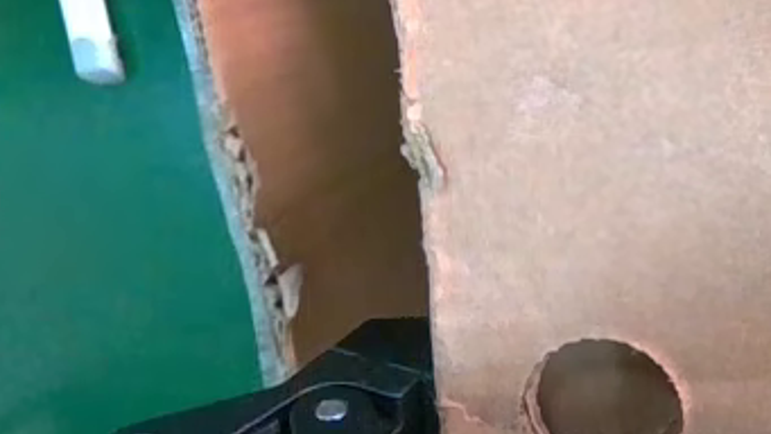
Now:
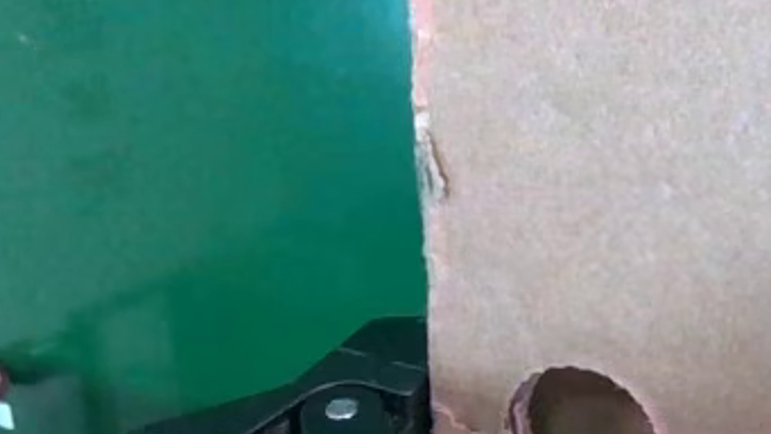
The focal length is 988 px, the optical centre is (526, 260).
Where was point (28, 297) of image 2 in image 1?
out of view
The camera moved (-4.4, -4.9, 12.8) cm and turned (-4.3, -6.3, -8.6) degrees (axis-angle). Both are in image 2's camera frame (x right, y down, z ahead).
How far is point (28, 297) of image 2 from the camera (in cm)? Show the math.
Same point in image 1: out of view, so can't triangulate
Depth ≈ 168.2 cm
